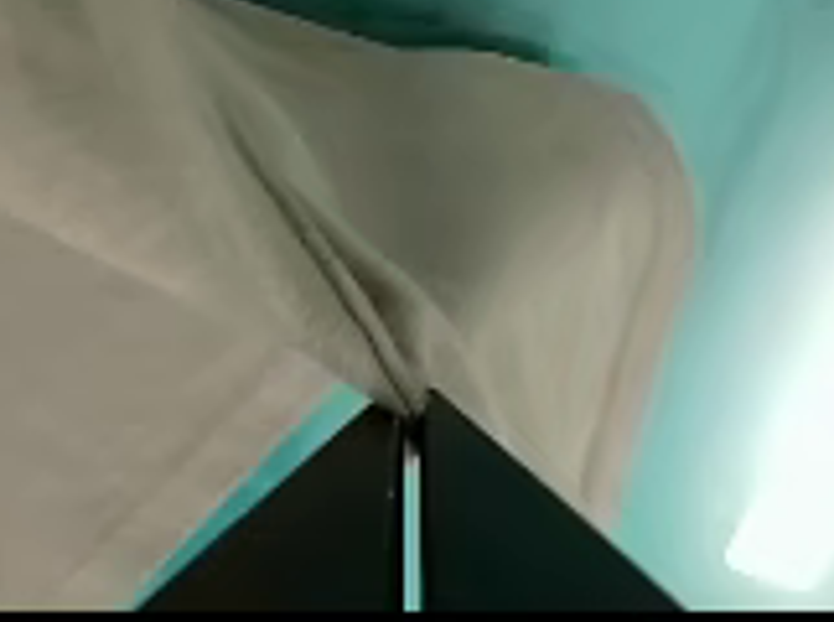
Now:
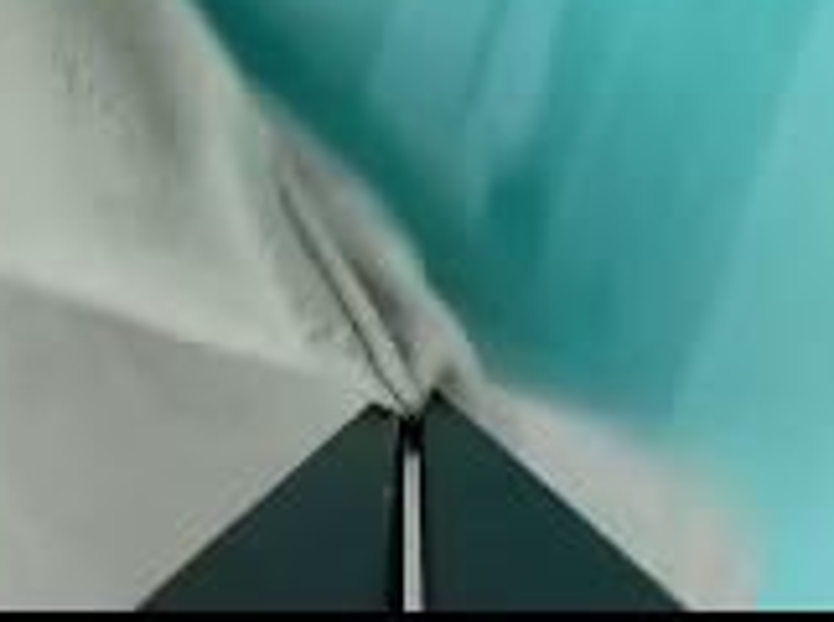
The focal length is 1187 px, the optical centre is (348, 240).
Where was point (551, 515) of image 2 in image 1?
on the gripper
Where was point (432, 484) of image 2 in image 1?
on the gripper
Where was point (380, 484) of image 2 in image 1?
on the gripper
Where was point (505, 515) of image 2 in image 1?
on the gripper
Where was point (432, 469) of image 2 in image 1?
on the gripper
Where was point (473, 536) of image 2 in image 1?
on the gripper
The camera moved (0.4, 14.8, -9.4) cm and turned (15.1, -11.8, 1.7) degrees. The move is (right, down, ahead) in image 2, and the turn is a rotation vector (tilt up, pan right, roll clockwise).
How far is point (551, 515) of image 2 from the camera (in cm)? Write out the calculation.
In image 1: it moves with the camera, so can't triangulate
Depth by eye ≈ 12.2 cm
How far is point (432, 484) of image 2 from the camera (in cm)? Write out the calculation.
In image 1: it moves with the camera, so can't triangulate
Depth by eye ≈ 13.3 cm
